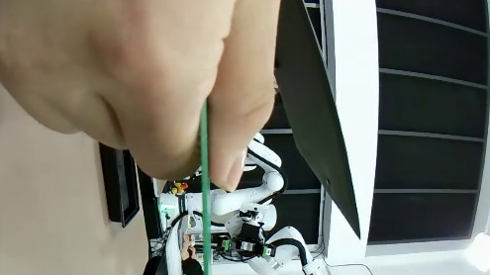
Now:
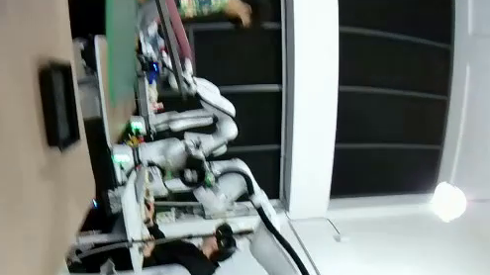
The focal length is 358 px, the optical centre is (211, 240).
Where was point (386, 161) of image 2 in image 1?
[424, 207]
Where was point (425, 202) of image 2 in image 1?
[460, 248]
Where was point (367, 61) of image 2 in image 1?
[406, 105]
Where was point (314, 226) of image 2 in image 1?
[351, 272]
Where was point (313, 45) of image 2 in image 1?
[353, 89]
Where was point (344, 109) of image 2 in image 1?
[384, 154]
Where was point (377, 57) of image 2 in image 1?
[416, 101]
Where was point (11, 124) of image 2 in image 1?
[77, 206]
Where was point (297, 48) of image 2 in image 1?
[338, 93]
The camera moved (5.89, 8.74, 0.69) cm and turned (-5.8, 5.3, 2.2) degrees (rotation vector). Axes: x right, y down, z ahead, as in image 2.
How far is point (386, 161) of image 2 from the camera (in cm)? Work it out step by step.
Match in image 1: (424, 207)
Lens distortion: too large to triangulate
Depth by eye ≈ 501.1 cm
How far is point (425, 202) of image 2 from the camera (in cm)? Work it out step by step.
Match in image 1: (460, 248)
Lens distortion: too large to triangulate
Depth by eye ≈ 531.5 cm
